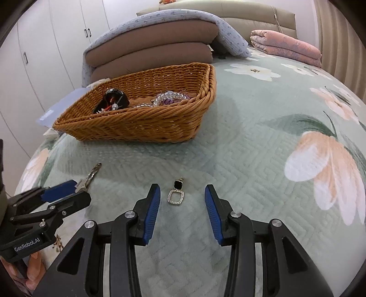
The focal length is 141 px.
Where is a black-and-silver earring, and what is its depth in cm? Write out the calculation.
Location: (176, 193)
Endpoints: (174, 205), (178, 178)
Apparent size = √((178 − 174)² + (205 − 178)²) = 27 px
Physical size ≈ 2.5 cm
Distance = focal length × physical size ÷ apparent size = 141 × 2.5 ÷ 27 = 13.1 cm
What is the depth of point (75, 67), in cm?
90.8
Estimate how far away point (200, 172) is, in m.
0.14
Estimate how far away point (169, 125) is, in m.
0.14
